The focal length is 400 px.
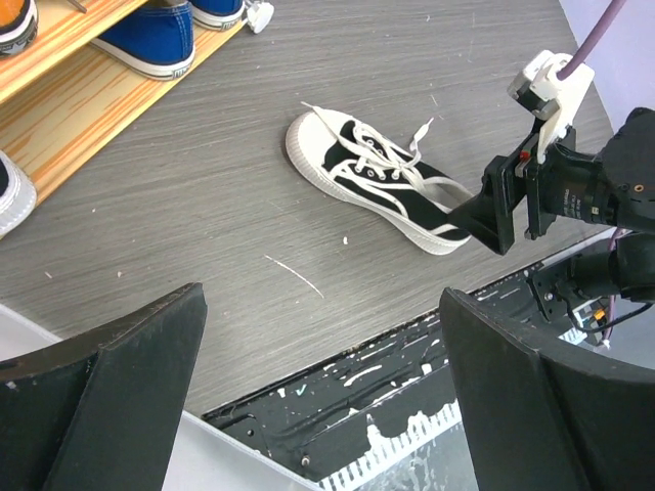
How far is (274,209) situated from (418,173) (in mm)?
166

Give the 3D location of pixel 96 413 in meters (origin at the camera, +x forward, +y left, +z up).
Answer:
(0.079, 0.046, -0.033)

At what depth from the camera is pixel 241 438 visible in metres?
0.380

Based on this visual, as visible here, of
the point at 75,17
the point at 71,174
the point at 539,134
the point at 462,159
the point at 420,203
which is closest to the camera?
the point at 75,17

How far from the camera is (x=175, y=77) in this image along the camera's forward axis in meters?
0.404

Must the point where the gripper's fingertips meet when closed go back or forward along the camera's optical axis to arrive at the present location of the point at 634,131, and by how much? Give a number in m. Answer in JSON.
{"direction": "forward", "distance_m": 0.101}

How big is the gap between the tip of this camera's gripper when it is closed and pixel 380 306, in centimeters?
33.0

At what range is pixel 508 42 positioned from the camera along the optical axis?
0.656m

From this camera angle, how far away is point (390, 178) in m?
0.447

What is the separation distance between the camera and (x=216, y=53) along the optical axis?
0.454 metres

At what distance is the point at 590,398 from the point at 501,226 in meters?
0.326

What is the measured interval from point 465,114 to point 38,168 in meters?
0.529

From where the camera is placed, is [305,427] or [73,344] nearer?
[73,344]

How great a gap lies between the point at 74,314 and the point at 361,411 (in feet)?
0.981

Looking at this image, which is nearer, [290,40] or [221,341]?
[221,341]

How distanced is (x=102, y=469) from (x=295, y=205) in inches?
15.12

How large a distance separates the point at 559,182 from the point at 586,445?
1.039 feet

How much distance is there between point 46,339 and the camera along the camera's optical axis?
0.342m

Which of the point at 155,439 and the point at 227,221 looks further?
the point at 227,221

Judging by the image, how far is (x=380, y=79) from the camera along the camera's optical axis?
537 millimetres

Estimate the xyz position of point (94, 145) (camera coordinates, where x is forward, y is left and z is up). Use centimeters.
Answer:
(37.3, 21.9, 9.5)

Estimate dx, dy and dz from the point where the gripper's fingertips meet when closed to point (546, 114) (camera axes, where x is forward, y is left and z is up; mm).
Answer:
(164, -175, 122)

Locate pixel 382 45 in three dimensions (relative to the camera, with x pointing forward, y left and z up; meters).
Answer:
(0.551, -0.075, 0.279)

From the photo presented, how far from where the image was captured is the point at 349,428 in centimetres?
42.4

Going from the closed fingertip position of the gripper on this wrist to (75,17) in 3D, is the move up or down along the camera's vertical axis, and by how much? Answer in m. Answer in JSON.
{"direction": "up", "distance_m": 0.167}

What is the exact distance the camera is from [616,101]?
75.6 cm

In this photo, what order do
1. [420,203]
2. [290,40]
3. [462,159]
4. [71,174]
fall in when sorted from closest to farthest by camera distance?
1. [71,174]
2. [420,203]
3. [290,40]
4. [462,159]
